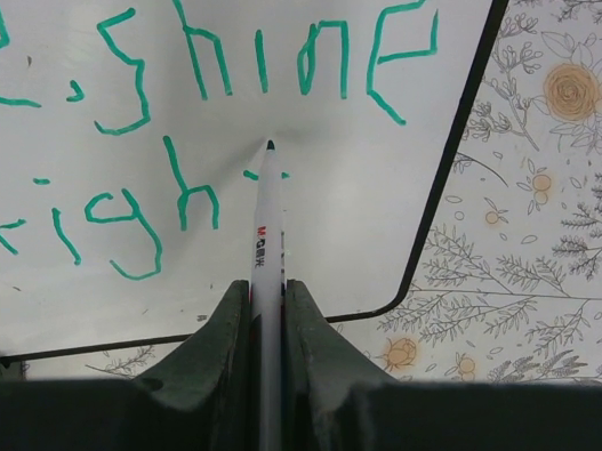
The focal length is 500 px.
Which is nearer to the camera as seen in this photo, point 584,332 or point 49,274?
point 49,274

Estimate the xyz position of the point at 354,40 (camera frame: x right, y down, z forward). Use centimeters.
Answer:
(1.8, -6.1, 16.6)

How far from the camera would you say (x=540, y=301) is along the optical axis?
33.3 cm

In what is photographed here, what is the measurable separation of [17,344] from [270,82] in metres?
0.202

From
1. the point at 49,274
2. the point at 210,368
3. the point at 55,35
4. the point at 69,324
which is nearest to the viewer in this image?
the point at 210,368

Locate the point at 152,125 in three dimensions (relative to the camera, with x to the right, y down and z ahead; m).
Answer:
(-0.054, -0.036, 0.176)

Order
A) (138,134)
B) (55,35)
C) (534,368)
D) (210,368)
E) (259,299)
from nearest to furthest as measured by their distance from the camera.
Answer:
(210,368), (259,299), (55,35), (138,134), (534,368)

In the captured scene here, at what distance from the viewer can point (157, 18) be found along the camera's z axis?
149 mm

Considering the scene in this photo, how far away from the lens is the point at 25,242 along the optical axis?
8.11 inches

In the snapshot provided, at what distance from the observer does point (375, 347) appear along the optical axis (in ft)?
1.033

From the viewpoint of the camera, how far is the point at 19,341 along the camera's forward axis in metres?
0.255

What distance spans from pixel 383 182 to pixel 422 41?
6.4 centimetres

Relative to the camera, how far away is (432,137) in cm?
20.4

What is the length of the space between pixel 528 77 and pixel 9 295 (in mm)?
339

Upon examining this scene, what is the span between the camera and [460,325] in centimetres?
32.4

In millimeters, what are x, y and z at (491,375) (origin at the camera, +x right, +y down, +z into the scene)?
(123, 97, 326)

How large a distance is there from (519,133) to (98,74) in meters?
0.276

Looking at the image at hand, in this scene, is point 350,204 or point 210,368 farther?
point 350,204

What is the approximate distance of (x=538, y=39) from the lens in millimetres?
342

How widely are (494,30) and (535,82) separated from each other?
192mm

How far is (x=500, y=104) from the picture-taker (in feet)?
1.101

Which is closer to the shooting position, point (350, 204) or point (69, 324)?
point (350, 204)

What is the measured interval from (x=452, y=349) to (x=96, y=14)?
0.913 ft
